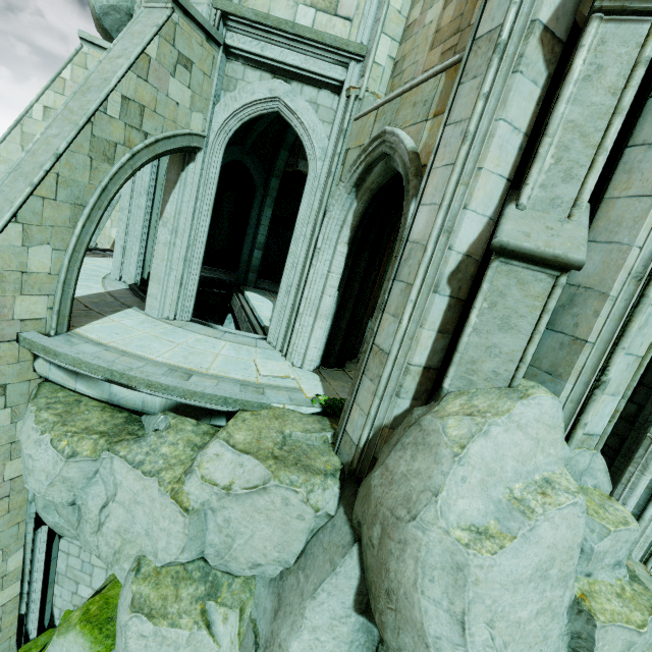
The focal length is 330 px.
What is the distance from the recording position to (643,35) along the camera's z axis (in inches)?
118

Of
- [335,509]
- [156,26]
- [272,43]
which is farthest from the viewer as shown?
[272,43]

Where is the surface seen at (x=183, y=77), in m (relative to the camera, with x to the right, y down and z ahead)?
(-2.91, -5.07, 6.66)

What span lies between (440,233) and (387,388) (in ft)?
6.79

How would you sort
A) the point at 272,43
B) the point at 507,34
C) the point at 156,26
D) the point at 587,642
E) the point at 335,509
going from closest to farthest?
the point at 587,642
the point at 507,34
the point at 335,509
the point at 156,26
the point at 272,43

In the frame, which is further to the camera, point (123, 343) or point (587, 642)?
point (123, 343)

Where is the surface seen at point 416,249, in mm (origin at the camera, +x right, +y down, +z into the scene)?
(1157, -987, 4184)

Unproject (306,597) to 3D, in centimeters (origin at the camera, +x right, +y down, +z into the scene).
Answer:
(-24, 322, 387)

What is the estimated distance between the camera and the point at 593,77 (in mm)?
3170

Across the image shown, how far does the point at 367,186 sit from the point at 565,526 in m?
5.92

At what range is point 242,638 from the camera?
4.39 meters

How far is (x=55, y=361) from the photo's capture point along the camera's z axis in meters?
5.66

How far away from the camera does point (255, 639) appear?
13.9 ft

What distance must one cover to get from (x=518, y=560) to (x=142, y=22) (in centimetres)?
969

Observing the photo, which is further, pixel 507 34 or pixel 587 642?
pixel 507 34

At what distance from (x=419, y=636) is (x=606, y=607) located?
1757mm

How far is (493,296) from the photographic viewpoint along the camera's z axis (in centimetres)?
344

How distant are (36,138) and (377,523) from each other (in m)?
7.78

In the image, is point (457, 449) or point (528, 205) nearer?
point (457, 449)

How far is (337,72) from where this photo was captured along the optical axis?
7.24 meters

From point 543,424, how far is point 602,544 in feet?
3.92

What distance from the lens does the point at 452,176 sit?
3758 mm

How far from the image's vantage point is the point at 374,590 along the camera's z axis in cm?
340
